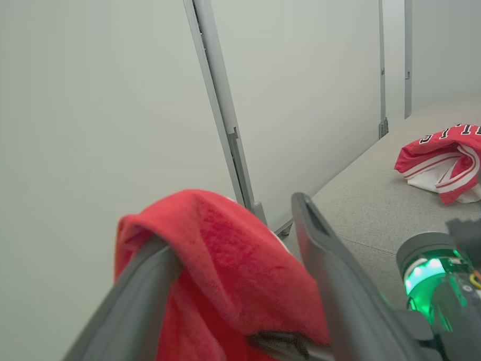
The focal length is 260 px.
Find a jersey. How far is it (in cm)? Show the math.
Position in the image: (451, 155)
Edges: (450, 127), (455, 201)
Span in the image = sqrt((455 - 450)**2 + (201 - 127)**2) = 74 px
Actual span ~ 12.7 cm
Depth = focal length * actual span / span in the image = 260 * 12.7 / 74 = 44.6 cm
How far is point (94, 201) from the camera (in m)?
0.52
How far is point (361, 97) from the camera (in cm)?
128.8
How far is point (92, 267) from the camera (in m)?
0.53
